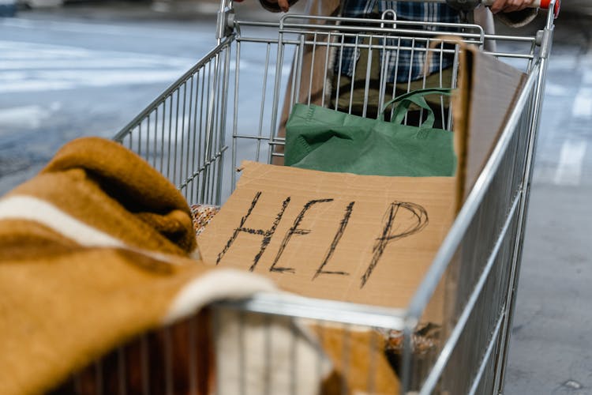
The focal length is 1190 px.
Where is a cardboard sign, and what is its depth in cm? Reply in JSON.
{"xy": [333, 231], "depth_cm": 226.3}
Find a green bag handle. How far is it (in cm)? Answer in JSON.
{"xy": [416, 101], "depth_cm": 250.4}
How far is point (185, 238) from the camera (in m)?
1.976
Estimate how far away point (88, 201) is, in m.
1.789
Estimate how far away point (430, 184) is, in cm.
228.8
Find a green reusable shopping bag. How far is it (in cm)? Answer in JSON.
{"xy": [369, 141], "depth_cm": 248.2}
